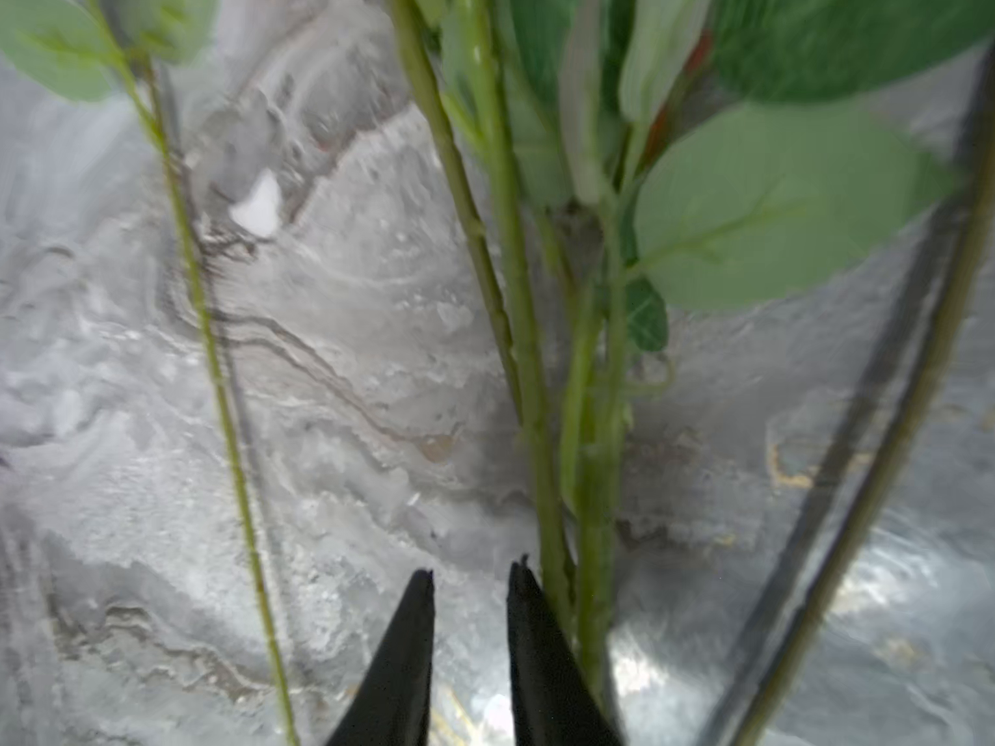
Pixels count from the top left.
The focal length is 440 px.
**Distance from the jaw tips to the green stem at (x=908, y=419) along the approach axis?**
Roughly 0.7 centimeters.

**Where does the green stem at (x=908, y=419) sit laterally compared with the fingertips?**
Right 8.2 centimeters.

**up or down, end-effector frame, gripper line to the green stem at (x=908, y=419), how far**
Up 3.9 centimeters.

